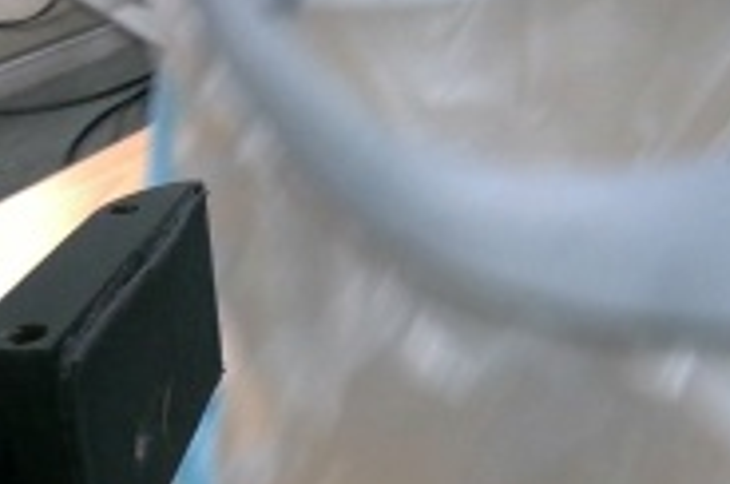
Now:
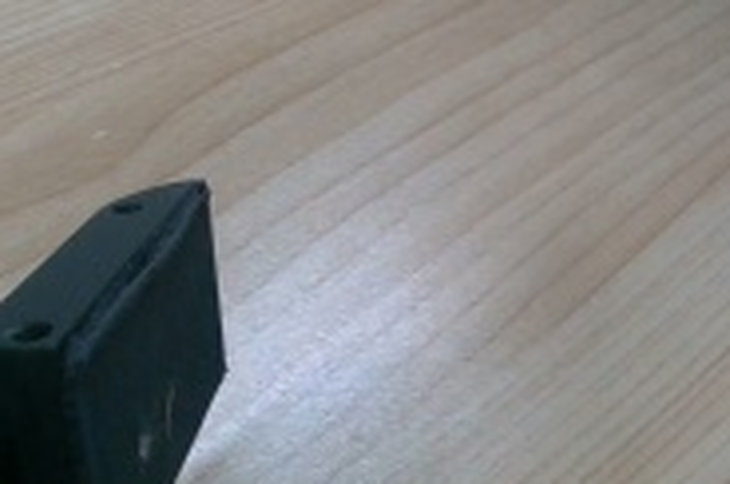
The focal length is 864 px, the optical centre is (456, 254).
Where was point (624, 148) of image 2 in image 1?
out of view
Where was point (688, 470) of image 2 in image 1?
out of view
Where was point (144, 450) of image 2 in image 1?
on the gripper
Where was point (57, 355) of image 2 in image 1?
on the gripper
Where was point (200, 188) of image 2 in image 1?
on the gripper
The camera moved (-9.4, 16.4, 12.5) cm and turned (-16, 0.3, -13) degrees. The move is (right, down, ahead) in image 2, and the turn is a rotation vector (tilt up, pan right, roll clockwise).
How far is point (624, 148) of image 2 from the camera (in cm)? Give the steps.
In image 1: out of view, so can't triangulate
Depth ≈ 17.7 cm
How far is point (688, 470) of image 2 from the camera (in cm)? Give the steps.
In image 1: out of view, so can't triangulate
Depth ≈ 14.5 cm
